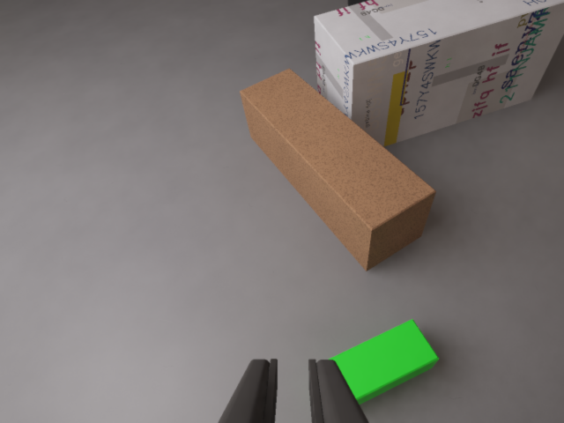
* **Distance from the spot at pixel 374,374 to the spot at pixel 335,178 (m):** 0.12
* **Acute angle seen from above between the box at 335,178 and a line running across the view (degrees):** 59
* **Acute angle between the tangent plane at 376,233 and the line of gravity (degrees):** 0
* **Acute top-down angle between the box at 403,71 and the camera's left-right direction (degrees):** 18
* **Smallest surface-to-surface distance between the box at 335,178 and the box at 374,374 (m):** 0.05
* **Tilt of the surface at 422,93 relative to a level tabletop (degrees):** 90
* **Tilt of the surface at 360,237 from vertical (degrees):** 0
